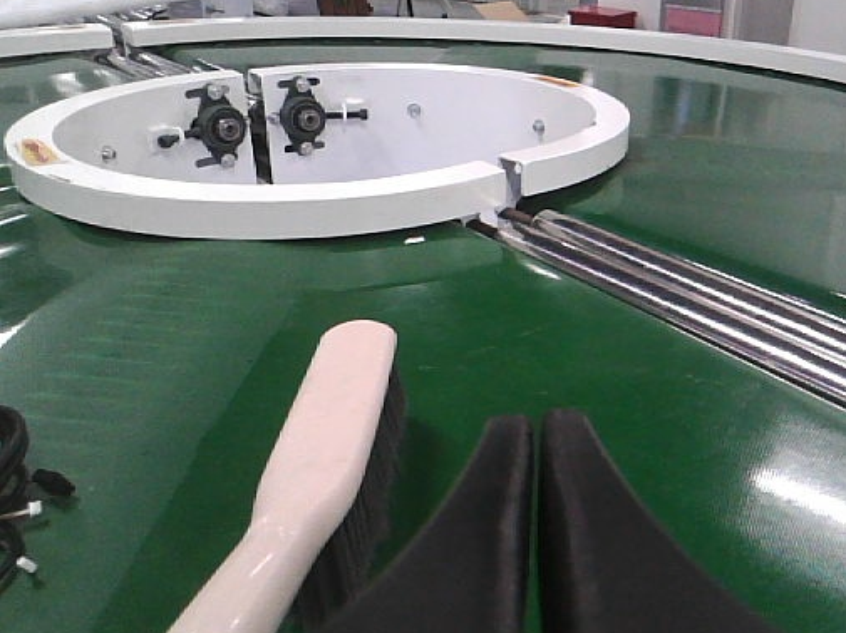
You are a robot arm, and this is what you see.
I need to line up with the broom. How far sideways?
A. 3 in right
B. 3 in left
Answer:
B. 3 in left
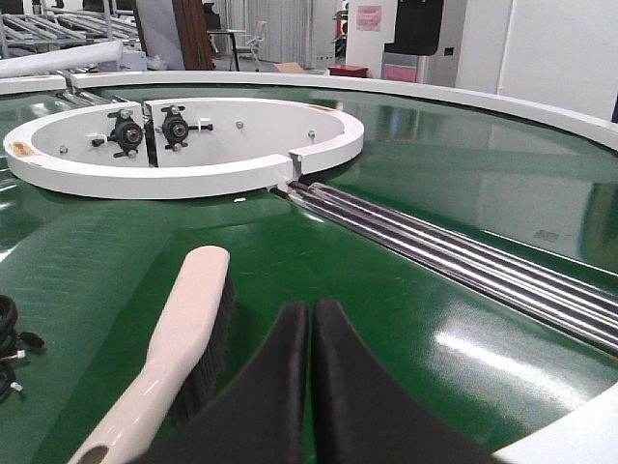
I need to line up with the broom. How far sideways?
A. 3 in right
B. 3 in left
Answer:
B. 3 in left
